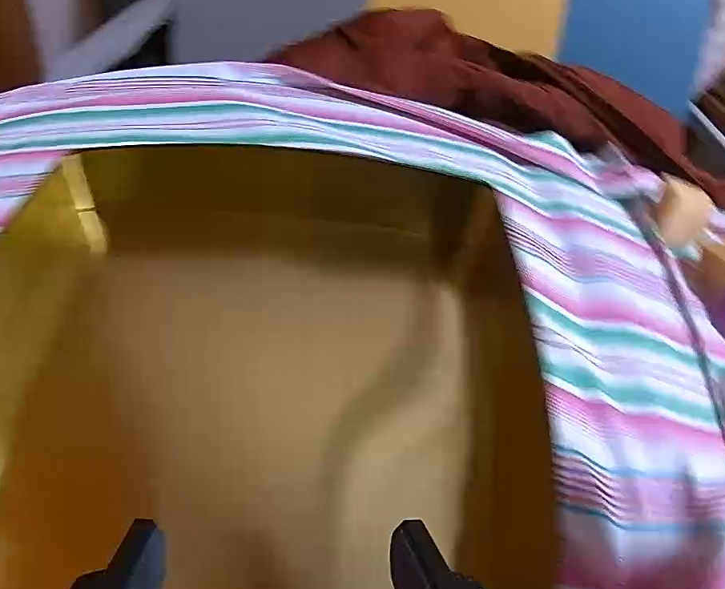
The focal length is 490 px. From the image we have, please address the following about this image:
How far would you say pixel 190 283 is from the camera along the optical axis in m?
0.270

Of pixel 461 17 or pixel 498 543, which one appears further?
pixel 461 17

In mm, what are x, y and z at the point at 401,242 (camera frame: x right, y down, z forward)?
(26, -34, 317)

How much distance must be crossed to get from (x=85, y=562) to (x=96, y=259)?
18.6 centimetres

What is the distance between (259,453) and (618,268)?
30.1 cm

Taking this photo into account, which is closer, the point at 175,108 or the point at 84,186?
the point at 84,186

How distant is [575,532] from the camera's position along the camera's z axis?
20.1cm

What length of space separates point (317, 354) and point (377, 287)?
0.061 metres

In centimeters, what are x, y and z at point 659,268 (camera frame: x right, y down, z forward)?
(25.3, -3.5, 36.6)

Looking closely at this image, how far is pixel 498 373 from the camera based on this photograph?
0.777 ft

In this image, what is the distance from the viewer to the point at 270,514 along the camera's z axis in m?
0.190

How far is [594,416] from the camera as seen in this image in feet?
0.819

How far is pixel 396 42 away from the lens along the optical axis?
542 millimetres

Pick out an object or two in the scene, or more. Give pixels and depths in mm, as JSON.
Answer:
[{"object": "gold metal tin", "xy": [32, 287], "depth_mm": 250}]

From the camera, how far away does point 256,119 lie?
399mm

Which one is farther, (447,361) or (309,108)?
(309,108)

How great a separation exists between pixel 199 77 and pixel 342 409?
38.6cm

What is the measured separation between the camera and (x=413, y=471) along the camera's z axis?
21.4 centimetres
